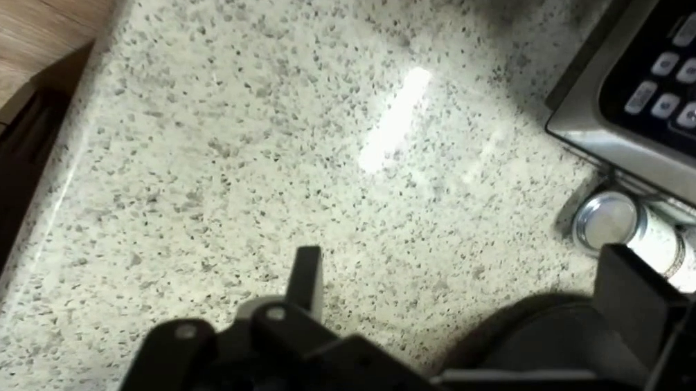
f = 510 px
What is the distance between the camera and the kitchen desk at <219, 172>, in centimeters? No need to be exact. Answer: 28 cm.
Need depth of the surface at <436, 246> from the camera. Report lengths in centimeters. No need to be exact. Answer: 35 cm.
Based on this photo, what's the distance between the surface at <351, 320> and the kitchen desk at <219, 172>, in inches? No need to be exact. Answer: 6 in.
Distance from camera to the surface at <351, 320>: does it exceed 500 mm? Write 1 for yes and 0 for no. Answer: 0
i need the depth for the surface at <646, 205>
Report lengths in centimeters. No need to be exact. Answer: 35 cm.
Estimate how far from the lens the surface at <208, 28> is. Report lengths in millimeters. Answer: 248 mm.
